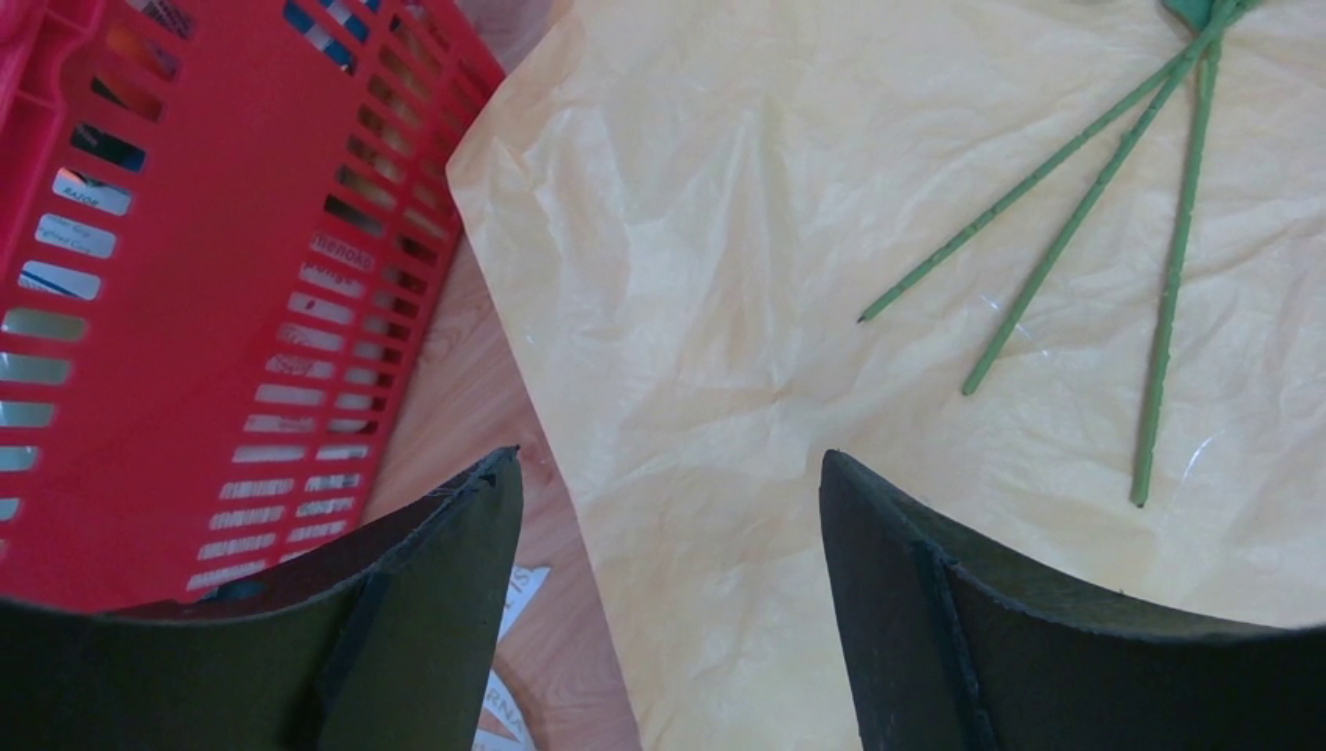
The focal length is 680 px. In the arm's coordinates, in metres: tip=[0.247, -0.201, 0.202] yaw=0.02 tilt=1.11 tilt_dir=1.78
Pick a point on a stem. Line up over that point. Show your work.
Stem: at (1207, 69)
Spot straight below the gripper: (809, 486)
Offset right in the image ≈ 0.177 m
Offset up in the image ≈ 0.177 m
Image right, in the arm's axes = (cos(yaw), sin(yaw)) = (cos(0.02), sin(0.02)) = (1.000, 0.020)
Image up, in the arm's axes = (-sin(yaw), cos(yaw)) = (-0.020, 1.000)
Move = offset right × image right + offset up × image up = 0.177 × (1.000, 0.020) + 0.177 × (-0.020, 1.000) = (0.173, 0.181) m
Goal = tip + move = (0.247, -0.201) + (0.173, 0.181) = (0.420, -0.020) m
Length of the move = √(0.173² + 0.181²) = 0.250 m
Lined up before the move (within 0.02 m)? 0.250 ≥ 0.02, so no
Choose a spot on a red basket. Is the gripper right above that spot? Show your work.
Red basket: at (232, 132)
Spot straight below the gripper: (809, 486)
Offset right in the image ≈ -0.187 m
Offset up in the image ≈ 0.128 m
Image right, in the arm's axes = (cos(yaw), sin(yaw)) = (cos(0.02), sin(0.02)) = (1.000, 0.020)
Image up, in the arm's axes = (-sin(yaw), cos(yaw)) = (-0.020, 1.000)
Move = offset right × image right + offset up × image up = -0.187 × (1.000, 0.020) + 0.128 × (-0.020, 1.000) = (-0.190, 0.124) m
Goal = tip + move = (0.247, -0.201) + (-0.190, 0.124) = (0.057, -0.077) m
Length of the move = √((-0.190)² + 0.124²) = 0.227 m
Lined up (within 0.02 m)? 0.227 ≥ 0.02, so no
